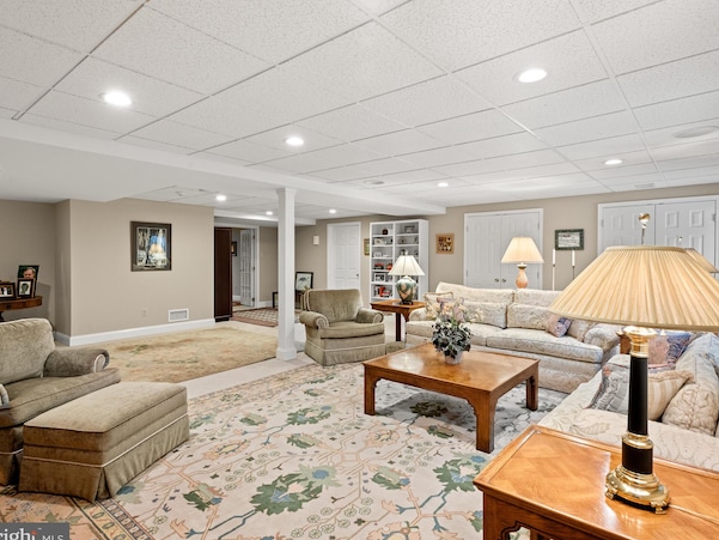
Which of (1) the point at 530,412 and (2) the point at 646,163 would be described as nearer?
(1) the point at 530,412

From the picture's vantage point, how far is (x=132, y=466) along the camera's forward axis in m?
2.36

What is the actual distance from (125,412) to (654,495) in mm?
2484

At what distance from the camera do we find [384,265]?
29.5 feet

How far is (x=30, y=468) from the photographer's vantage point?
222cm

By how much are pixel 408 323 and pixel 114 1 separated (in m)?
4.62

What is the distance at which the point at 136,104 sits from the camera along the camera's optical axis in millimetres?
2583

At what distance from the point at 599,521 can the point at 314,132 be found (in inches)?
114

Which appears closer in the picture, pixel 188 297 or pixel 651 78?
pixel 651 78

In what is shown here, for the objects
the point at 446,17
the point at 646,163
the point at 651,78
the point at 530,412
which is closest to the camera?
the point at 446,17

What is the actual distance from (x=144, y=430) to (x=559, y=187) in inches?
218

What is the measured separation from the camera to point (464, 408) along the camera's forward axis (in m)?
3.52

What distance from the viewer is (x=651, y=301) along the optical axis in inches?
41.4

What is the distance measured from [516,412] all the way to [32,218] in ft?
24.4

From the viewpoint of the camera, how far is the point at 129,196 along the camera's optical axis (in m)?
6.18

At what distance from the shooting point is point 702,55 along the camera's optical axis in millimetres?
1951

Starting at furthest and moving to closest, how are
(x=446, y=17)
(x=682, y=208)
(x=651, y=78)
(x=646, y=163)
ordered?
(x=682, y=208)
(x=646, y=163)
(x=651, y=78)
(x=446, y=17)

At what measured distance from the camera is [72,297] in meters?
6.04

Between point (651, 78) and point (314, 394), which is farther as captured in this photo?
point (314, 394)

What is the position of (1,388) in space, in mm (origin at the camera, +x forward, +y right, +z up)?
(2374, -2091, -692)

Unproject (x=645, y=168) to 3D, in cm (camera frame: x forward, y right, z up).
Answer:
(440, 311, 111)

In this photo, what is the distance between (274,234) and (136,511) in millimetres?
8962

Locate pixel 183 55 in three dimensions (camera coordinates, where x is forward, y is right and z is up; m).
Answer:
(1.97, -0.86, 1.05)
